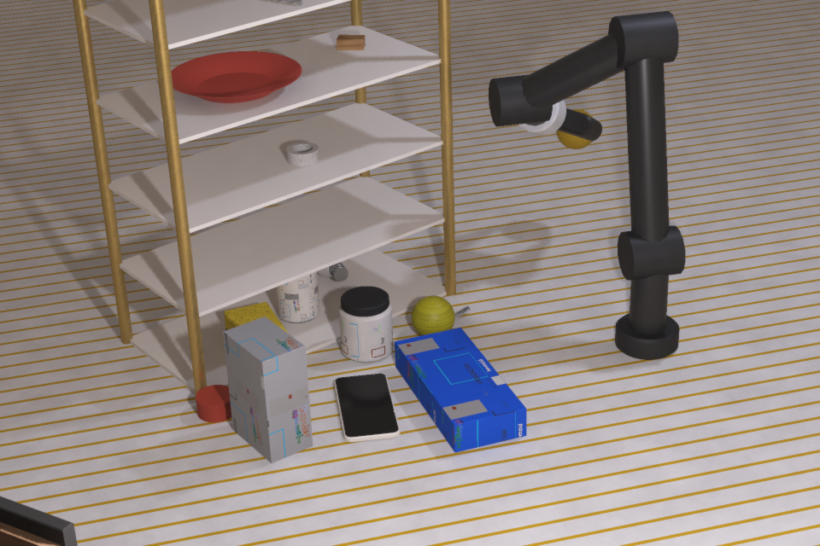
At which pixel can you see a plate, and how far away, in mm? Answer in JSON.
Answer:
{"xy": [235, 76], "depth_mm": 2160}

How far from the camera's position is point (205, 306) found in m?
2.102

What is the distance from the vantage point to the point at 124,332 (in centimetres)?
228.0

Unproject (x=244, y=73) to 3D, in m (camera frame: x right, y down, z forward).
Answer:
(-0.242, -0.292, 2.168)

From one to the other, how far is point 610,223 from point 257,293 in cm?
75.0

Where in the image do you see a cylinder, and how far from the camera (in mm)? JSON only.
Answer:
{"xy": [213, 403], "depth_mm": 2078}

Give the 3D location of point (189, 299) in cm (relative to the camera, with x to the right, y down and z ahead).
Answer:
(-30.7, 3.7, 205.8)

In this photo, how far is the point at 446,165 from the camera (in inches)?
90.03

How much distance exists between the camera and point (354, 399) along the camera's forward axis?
2113 millimetres

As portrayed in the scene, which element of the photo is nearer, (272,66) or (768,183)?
(272,66)

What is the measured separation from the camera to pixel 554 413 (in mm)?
2080

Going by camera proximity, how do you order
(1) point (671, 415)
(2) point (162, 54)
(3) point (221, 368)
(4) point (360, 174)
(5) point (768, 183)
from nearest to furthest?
(2) point (162, 54), (1) point (671, 415), (3) point (221, 368), (4) point (360, 174), (5) point (768, 183)

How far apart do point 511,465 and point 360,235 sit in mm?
495

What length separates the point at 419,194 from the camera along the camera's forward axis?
274.4 cm

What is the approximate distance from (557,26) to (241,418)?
71.89 inches

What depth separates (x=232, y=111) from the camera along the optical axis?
2048mm

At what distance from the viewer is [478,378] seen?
2.083m

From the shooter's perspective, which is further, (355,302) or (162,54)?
(355,302)

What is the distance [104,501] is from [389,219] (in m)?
0.666
